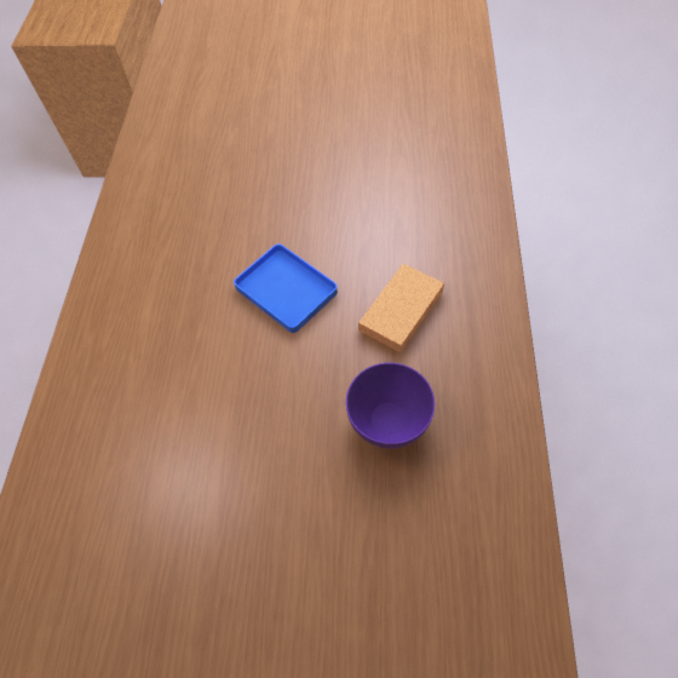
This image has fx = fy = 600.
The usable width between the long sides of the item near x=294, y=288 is 4.2 inches.
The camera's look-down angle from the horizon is 60°.
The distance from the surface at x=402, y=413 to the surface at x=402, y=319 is 6.0 inches.
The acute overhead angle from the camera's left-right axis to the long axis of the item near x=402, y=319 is 56°.
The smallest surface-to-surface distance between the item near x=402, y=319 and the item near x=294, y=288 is 2.7 inches.
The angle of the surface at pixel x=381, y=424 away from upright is 89°.
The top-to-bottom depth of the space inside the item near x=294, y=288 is 0.6 inches.
